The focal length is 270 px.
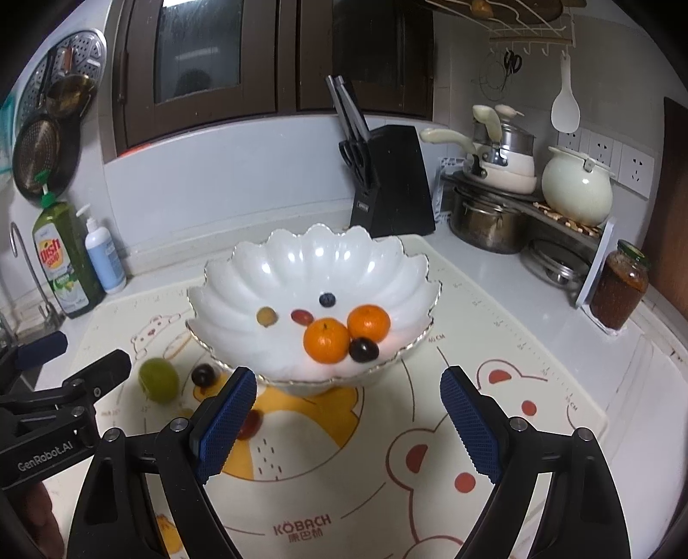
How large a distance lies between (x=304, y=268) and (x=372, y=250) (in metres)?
0.104

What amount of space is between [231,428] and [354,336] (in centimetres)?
19.5

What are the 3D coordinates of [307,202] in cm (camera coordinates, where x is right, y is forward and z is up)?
(-8.5, 53.0, 19.7)

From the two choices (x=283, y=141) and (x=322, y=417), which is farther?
(x=283, y=141)

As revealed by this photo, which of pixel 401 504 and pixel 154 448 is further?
pixel 401 504

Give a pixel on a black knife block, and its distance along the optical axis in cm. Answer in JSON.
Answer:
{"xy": [389, 181], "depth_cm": 44.0}

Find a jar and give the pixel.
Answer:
(619, 286)

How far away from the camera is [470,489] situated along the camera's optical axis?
16.0cm

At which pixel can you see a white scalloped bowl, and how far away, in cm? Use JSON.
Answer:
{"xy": [310, 258], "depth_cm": 39.5}

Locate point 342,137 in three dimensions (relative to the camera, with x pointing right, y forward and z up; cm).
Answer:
(-1.1, 47.3, 32.4)

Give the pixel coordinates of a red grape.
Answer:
(250,424)

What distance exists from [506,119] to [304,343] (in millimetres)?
582

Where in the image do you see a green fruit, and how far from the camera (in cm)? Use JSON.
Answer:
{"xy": [158, 379], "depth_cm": 20.4}

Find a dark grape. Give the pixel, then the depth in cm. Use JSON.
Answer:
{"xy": [203, 374], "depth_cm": 23.5}

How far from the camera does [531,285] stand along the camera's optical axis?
1.332 ft

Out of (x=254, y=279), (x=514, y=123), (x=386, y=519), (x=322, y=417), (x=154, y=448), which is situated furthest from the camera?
(x=514, y=123)

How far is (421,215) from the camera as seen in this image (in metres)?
0.512

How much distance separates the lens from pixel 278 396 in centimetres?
24.4

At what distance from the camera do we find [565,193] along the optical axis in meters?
0.326

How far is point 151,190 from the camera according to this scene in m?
0.377

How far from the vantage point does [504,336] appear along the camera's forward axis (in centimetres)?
30.7

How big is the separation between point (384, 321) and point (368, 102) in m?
0.533

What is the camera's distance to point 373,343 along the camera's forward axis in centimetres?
25.3
